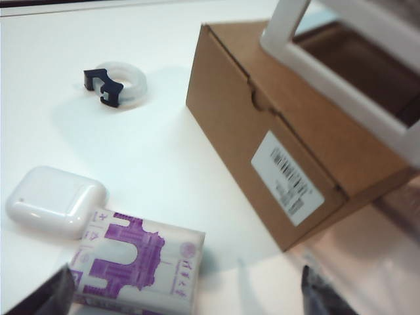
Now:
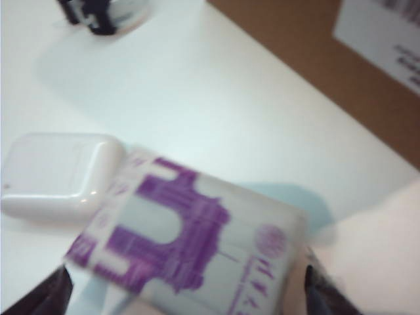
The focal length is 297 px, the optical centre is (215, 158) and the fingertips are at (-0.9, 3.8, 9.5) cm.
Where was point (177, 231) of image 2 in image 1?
[135, 255]
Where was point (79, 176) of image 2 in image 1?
[73, 204]
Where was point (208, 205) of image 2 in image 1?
[151, 237]
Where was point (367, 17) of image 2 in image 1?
[266, 162]
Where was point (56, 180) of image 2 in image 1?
[56, 203]
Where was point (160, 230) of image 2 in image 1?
[124, 256]
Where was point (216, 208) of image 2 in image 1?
[156, 238]
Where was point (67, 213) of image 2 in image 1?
[58, 228]
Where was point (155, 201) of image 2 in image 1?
[118, 239]
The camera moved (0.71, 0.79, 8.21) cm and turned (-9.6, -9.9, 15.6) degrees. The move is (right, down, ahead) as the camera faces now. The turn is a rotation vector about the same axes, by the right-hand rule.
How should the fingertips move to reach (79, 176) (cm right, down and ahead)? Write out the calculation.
In image 1: (73, 204)
Lens distortion: small
Corrected for the turn = (73, 204) rotated by (9.6, 9.9, -15.6) degrees = (143, 180)
Shift in x = 143 - 79 = 64 px
Pixels from centre = 143 - 215 = -72 px
Depth = (focal length * move right - pixels from centre * move ahead) / shift = (297 * 0.71 - (-72) * 8.21) / 64 = (210.87 - (-591.12)) / 64 = 801.99 / 64 = 12.5 cm
Right of the camera = (x - centre x) * depth / focal length = (79 - 215) * 12.5 / 297 = -5.7 cm
Down from the camera = (y - centre y) * depth / focal length = (176 - 158) * 12.5 / 297 = 0.8 cm
From the fingertips = (right, down, depth) - fingertips = (-5.7, 0.8, 12.5) - (-0.9, 3.8, 9.5) = (-4.8, -3.0, 3.0) cm
Between the fingers? no
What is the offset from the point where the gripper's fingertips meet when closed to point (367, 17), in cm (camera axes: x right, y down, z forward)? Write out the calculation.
In image 1: (266, 162)
Lens distortion: small
Corrected for the turn = (266, 162) rotated by (9.6, 9.9, -15.6) degrees = (314, 89)
Shift in y = 89 - 17 = 72 px
Pixels from centre = 89 - 158 = -69 px
Depth = (focal length * move down - pixels from centre * move ahead) / shift = (297 * 0.79 - (-69) * 8.21) / 72 = (234.63 - (-566.49)) / 72 = 801.12 / 72 = 11.1 cm
Right of the camera = (x - centre x) * depth / focal length = (367 - 215) * 11.1 / 297 = 5.7 cm
Down from the camera = (y - centre y) * depth / focal length = (17 - 158) * 11.1 / 297 = -5.3 cm
From the fingertips = (right, down, depth) - fingertips = (5.7, -5.3, 11.1) - (-0.9, 3.8, 9.5) = (6.6, -9.1, 1.6) cm
Between the fingers? no
